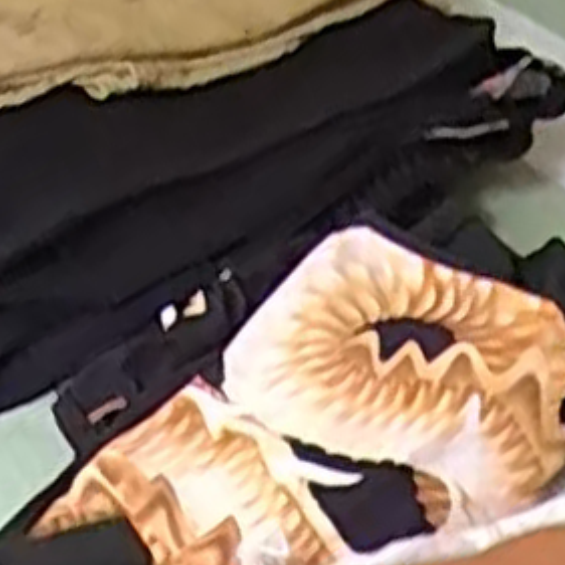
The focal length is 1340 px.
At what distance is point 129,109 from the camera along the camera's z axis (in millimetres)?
697

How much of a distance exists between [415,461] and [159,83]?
0.299 meters

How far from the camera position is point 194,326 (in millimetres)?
571

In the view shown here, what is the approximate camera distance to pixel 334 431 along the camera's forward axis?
1.667 feet

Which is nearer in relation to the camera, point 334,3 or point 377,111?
point 377,111

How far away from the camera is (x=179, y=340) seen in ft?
1.868

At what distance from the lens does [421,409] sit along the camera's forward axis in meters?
0.511

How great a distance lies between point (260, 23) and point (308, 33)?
3.0 centimetres

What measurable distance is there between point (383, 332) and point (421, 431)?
0.170ft

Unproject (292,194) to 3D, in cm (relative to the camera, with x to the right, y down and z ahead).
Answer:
(0.4, -4.0, 61.9)

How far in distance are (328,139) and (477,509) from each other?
21.6 centimetres

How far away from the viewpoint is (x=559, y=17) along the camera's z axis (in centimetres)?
94.4

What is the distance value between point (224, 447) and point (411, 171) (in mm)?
174

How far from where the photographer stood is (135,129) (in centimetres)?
68.0

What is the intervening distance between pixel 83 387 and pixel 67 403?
11 millimetres

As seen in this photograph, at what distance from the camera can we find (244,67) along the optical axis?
737 millimetres

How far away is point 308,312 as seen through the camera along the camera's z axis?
1.794ft

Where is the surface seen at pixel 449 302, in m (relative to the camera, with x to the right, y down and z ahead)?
(0.068, 0.008, 0.551)

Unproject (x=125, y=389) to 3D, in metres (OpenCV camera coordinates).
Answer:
(-0.066, 0.045, 0.557)

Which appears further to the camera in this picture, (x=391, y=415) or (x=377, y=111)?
(x=377, y=111)

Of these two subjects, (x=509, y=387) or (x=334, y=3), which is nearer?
(x=509, y=387)

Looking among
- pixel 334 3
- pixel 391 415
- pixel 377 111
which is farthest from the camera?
pixel 334 3

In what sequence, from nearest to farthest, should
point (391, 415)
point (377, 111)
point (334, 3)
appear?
point (391, 415), point (377, 111), point (334, 3)
